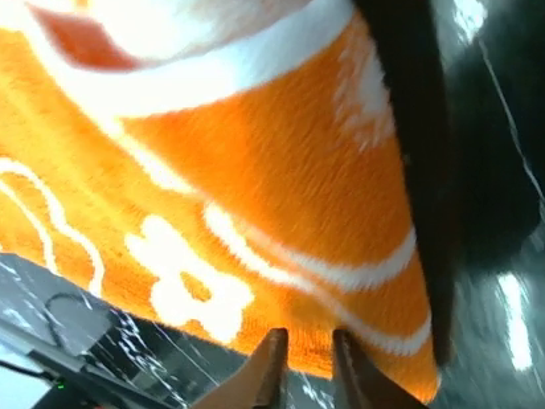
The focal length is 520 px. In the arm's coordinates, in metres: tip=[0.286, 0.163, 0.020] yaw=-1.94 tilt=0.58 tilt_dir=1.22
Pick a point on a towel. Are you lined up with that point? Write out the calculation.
Towel: pixel (160, 126)
Spot straight below the gripper: (308, 339)
Gap right in the image ≈ -0.016 m
Gap up in the image ≈ 0.077 m
Image right, in the arm's axes = (cos(yaw), sin(yaw)) = (cos(-1.94), sin(-1.94)) = (-0.361, -0.933)
Image up, in the arm's axes = (-sin(yaw), cos(yaw)) = (0.933, -0.361)
Move = gap right × image right + gap up × image up = -0.016 × (-0.361, -0.933) + 0.077 × (0.933, -0.361) = (0.078, -0.013) m
New position = tip + move = (0.286, 0.163) + (0.078, -0.013) = (0.364, 0.150) m
Distance to move = √(0.078² + (-0.013)²) = 0.079 m
Lined up (within 0.02 m)? 0.079 ≥ 0.02, so no
